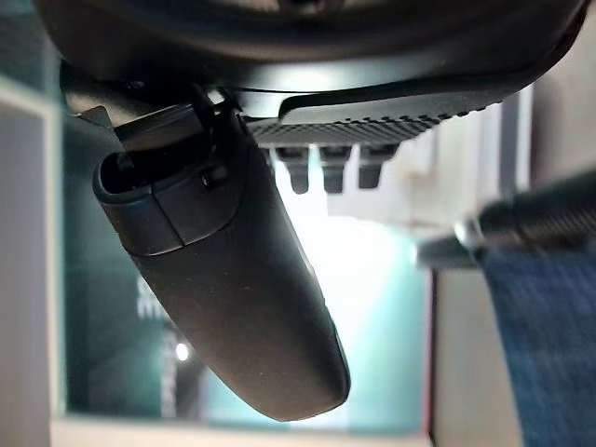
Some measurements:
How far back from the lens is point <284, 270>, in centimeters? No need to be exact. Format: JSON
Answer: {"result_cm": 7}
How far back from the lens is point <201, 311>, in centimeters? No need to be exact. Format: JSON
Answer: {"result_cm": 7}
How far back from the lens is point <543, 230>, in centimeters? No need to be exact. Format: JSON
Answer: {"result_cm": 25}
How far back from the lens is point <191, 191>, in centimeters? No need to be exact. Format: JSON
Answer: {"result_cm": 5}
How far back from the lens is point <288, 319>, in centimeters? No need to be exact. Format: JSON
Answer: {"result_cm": 7}
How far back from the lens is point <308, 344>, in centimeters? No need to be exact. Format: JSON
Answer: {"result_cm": 7}
